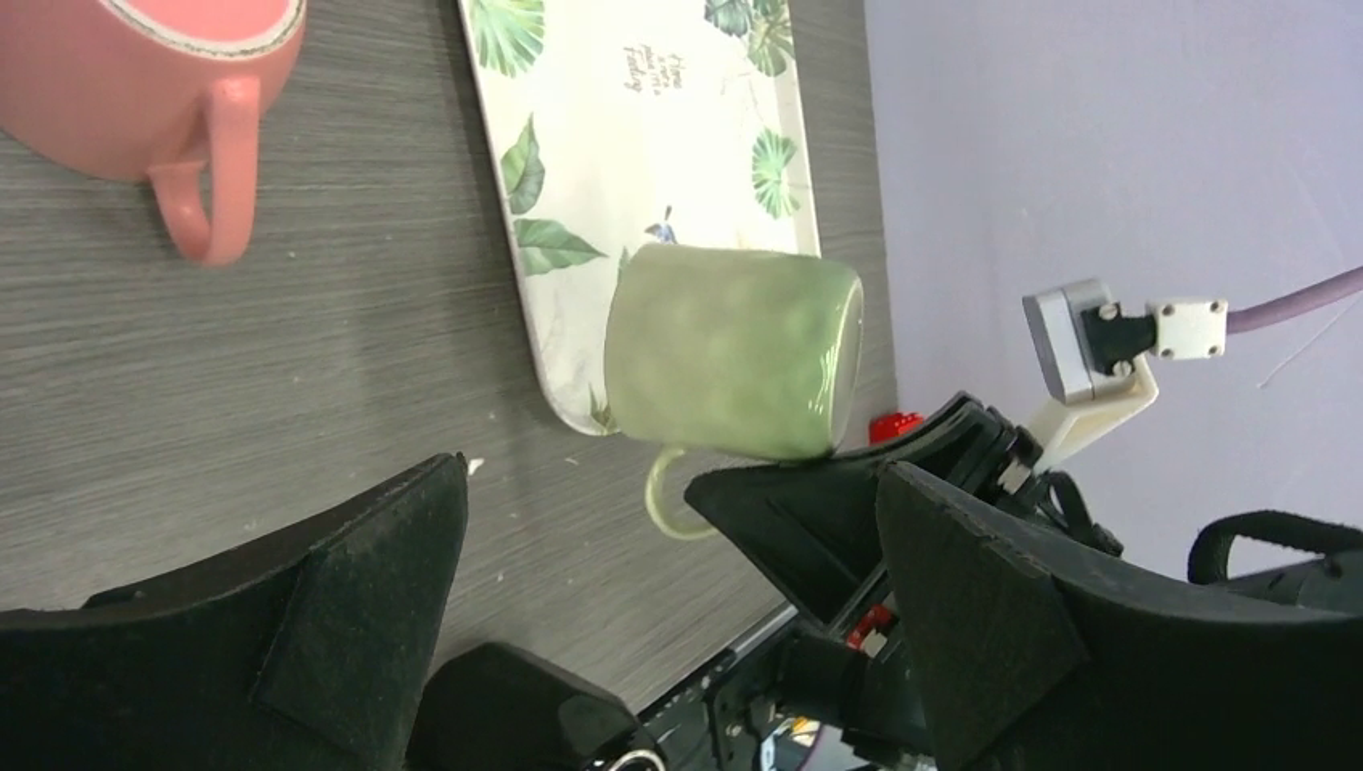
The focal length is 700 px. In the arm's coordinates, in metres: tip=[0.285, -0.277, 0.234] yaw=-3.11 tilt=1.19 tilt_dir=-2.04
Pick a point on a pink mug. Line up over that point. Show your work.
Pink mug: at (139, 79)
Spot straight below the gripper: (275, 458)
Gap right in the picture ~ -0.071 m
Gap up in the picture ~ 0.104 m
Picture right, in the arm's axes = (cos(yaw), sin(yaw)) = (cos(-3.11), sin(-3.11)) = (-1.000, -0.032)
Picture up, in the arm's axes = (-sin(yaw), cos(yaw)) = (0.032, -1.000)
Move = gap right * picture right + gap up * picture up = -0.071 * (-1.000, -0.032) + 0.104 * (0.032, -1.000) = (0.074, -0.102) m
Target = tip + move = (0.285, -0.277) + (0.074, -0.102) = (0.359, -0.379) m
Length of the move = sqrt(0.074**2 + (-0.102)**2) = 0.126 m
Lined up before the move (within 0.02 m)? 0.126 >= 0.02, so no
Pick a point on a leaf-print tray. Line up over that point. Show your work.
Leaf-print tray: at (637, 89)
Spot straight below the gripper: (275, 458)
Gap right in the picture ~ 0.192 m
Gap up in the picture ~ 0.230 m
Picture right, in the arm's axes = (cos(yaw), sin(yaw)) = (cos(-3.11), sin(-3.11)) = (-1.000, -0.032)
Picture up, in the arm's axes = (-sin(yaw), cos(yaw)) = (0.032, -1.000)
Move = gap right * picture right + gap up * picture up = 0.192 * (-1.000, -0.032) + 0.230 * (0.032, -1.000) = (-0.185, -0.236) m
Target = tip + move = (0.285, -0.277) + (-0.185, -0.236) = (0.100, -0.513) m
Length of the move = sqrt((-0.185)**2 + (-0.236)**2) = 0.300 m
Lined up before the move (within 0.02 m)? 0.300 >= 0.02, so no
